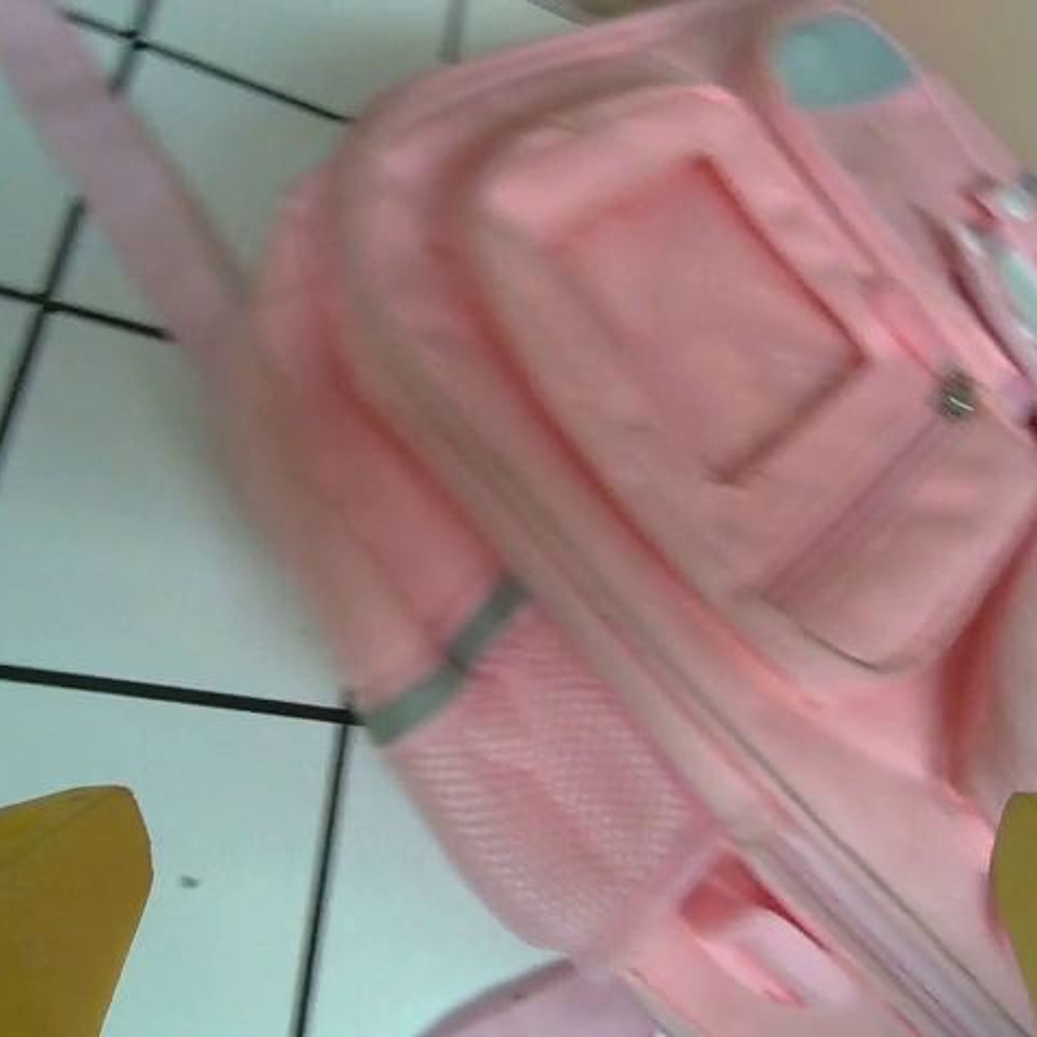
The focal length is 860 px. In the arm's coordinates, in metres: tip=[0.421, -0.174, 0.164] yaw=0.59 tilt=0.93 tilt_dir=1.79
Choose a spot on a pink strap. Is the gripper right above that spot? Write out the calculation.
Pink strap: at (165, 243)
Going straight down, the gripper lands at: (305, 850)
Error right in the picture: about -0.062 m
Error up in the picture: about 0.168 m
Picture right, in the arm's axes = (cos(yaw), sin(yaw)) = (cos(0.59), sin(0.59)) = (0.831, 0.556)
Picture up, in the arm's axes = (-sin(yaw), cos(yaw)) = (-0.556, 0.831)
Move = error right * picture right + error up * picture up = -0.062 * (0.831, 0.556) + 0.168 * (-0.556, 0.831) = (-0.145, 0.105) m
Goal = tip + move = (0.421, -0.174) + (-0.145, 0.105) = (0.276, -0.069) m
Distance to move = sqrt((-0.145)^2 + 0.105^2) = 0.179 m
Lined up (within 0.02 m)? 0.179 >= 0.02, so no
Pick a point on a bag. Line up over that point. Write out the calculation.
Bag: at (698, 441)
Going straight down, the gripper lands at: (305, 850)
Error right in the picture: about 0.063 m
Error up in the picture: about 0.091 m
Picture right, in the arm's axes = (cos(yaw), sin(yaw)) = (cos(0.59), sin(0.59)) = (0.831, 0.556)
Picture up, in the arm's axes = (-sin(yaw), cos(yaw)) = (-0.556, 0.831)
Move = error right * picture right + error up * picture up = 0.063 * (0.831, 0.556) + 0.091 * (-0.556, 0.831) = (0.002, 0.111) m
Goal = tip + move = (0.421, -0.174) + (0.002, 0.111) = (0.423, -0.063) m
Distance to move = sqrt(0.002^2 + 0.111^2) = 0.111 m
Already lined up (within 0.02 m)? 0.111 >= 0.02, so no
